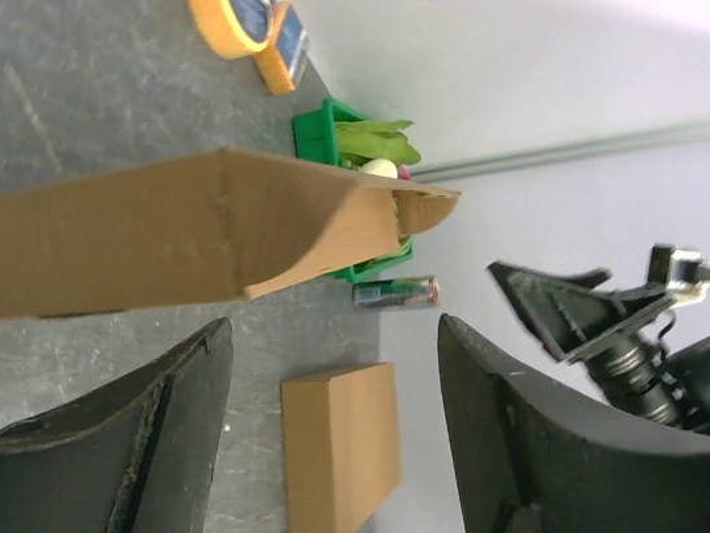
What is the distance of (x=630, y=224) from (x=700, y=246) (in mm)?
113

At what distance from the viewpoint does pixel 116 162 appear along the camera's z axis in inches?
15.32

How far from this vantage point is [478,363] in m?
0.110

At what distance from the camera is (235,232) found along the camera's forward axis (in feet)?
0.662

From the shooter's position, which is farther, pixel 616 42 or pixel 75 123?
pixel 616 42

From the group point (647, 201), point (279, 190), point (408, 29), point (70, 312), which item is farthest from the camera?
point (647, 201)

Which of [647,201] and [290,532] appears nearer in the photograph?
[290,532]

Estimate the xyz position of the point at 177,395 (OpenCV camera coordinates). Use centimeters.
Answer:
(-3.5, 2.5, 9.9)

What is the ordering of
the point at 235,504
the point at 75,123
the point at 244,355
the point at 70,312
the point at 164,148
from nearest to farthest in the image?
1. the point at 70,312
2. the point at 75,123
3. the point at 164,148
4. the point at 235,504
5. the point at 244,355

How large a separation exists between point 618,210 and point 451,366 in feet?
3.147

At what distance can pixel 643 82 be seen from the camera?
0.869 metres

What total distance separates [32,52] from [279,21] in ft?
1.150

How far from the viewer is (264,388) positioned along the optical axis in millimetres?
560

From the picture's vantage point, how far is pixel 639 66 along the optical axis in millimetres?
836

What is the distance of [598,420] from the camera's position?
7.9 centimetres

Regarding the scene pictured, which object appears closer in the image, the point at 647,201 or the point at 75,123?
the point at 75,123

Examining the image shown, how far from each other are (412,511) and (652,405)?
0.545m

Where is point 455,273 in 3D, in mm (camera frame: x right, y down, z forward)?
(197, 14, 1021)

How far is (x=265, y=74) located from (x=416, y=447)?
66.5cm

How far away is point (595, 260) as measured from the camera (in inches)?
37.19

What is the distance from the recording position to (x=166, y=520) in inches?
3.70

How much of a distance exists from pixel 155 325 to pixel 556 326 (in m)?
0.331

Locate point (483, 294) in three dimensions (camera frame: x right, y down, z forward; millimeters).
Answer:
(243, 54, 989)
